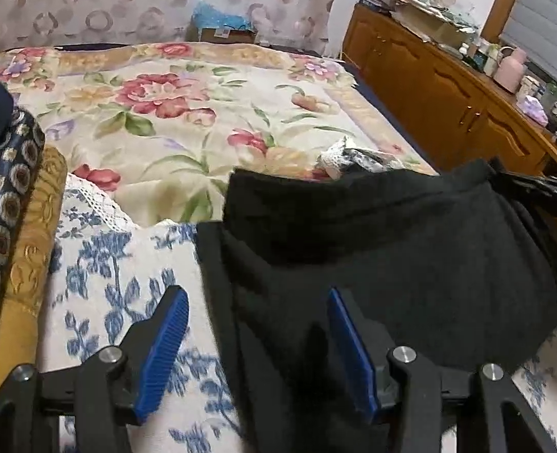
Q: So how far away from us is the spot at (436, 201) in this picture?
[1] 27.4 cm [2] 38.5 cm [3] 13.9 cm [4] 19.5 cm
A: [4]
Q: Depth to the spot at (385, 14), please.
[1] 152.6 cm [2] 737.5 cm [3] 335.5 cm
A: [1]
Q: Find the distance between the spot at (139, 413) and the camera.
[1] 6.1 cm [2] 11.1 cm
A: [1]
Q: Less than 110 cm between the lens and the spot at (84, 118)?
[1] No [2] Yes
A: [2]
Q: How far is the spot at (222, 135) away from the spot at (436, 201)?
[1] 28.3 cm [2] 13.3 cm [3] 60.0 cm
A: [3]
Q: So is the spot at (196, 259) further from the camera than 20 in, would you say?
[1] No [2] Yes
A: [1]
